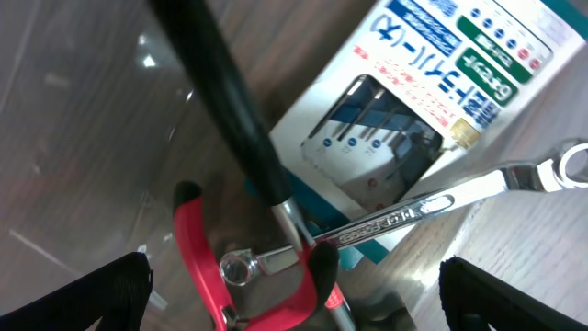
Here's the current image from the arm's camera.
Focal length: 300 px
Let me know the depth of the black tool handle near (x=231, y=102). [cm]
9.9
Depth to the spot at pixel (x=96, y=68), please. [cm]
17.0
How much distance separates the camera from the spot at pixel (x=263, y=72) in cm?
16.0
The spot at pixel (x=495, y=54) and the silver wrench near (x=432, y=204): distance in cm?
6.6
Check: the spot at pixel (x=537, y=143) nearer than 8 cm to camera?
no
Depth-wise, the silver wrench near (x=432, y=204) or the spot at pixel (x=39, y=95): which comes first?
silver wrench near (x=432, y=204)
